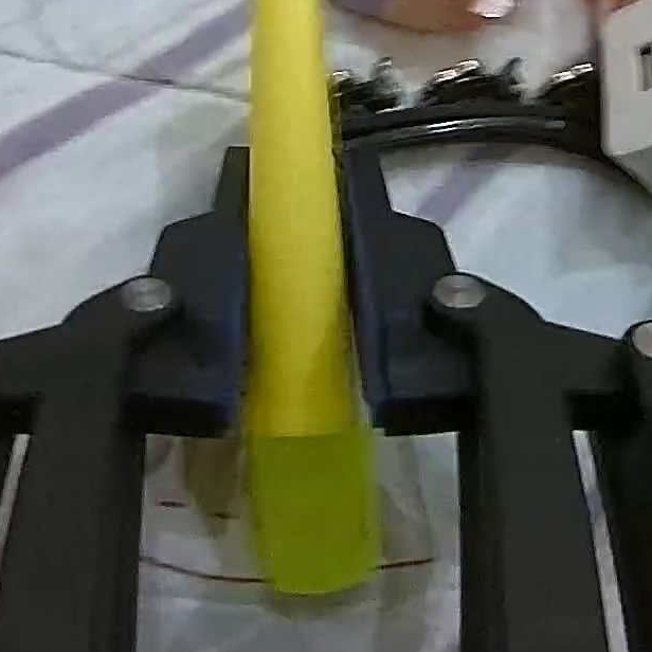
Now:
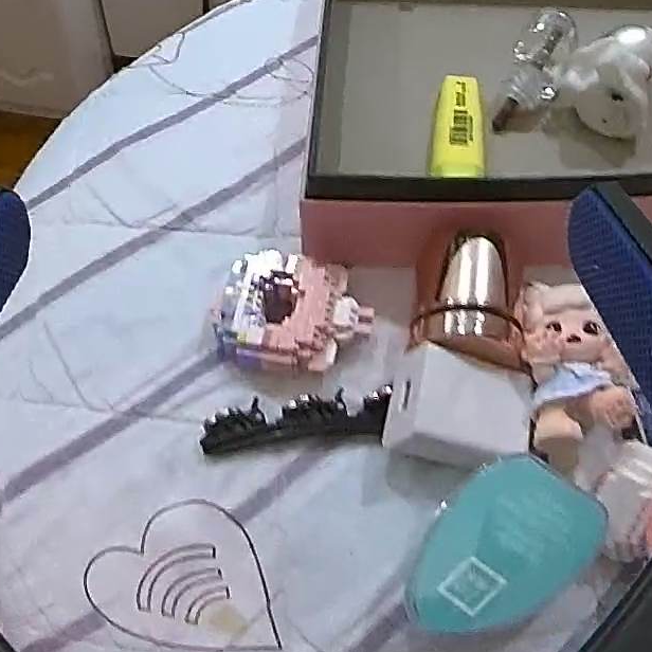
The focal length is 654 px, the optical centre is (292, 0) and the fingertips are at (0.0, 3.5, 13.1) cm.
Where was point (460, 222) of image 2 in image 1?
out of view
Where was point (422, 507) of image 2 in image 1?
[640, 275]
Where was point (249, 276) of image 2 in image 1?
out of view
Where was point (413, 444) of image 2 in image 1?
out of view
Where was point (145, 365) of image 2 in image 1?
out of view
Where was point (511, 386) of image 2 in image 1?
out of view
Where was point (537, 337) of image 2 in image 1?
out of view
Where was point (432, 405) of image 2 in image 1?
out of view
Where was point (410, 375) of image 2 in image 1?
[649, 35]
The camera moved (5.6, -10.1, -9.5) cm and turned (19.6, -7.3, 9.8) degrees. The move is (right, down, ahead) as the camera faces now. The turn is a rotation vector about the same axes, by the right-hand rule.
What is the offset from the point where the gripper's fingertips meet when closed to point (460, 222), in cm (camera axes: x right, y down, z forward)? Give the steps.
In image 1: out of view, so can't triangulate
Depth by eye ≈ 25.7 cm
Right of the camera ≈ 7.1 cm
Down from the camera ≈ 9.4 cm
From the fingertips = (right, down, depth) - fingertips = (7.1, 9.4, 25.7) - (0.0, 3.5, 13.1) = (7.1, 5.9, 12.6) cm
Between the fingers? no
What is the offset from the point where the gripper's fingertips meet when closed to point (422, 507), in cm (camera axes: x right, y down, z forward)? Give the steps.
In image 1: (640, 275)
Lens distortion: noticeable, but triangulation still works here
Corrected for the turn = (640, 275) rotated by (-19.6, 7.3, -9.8) degrees = (941, 542)
Parallax in x = 941 - 422 = 519 px
Pixels from centre = 941 - 292 = 649 px
Depth = (focal length × move right - pixels from centre × move ahead) / parallax = (654 × 5.6 - 649 × (-9.5)) / 519 = (3662.4 - (-6165.5)) / 519 = 9827.9 / 519 = 18.9 cm
Right of the camera ≈ 4.9 cm
Down from the camera ≈ 19.3 cm
From the fingertips = (right, down, depth) - fingertips = (4.9, 19.3, 18.9) - (0.0, 3.5, 13.1) = (4.9, 15.8, 5.8) cm
Between the fingers? no
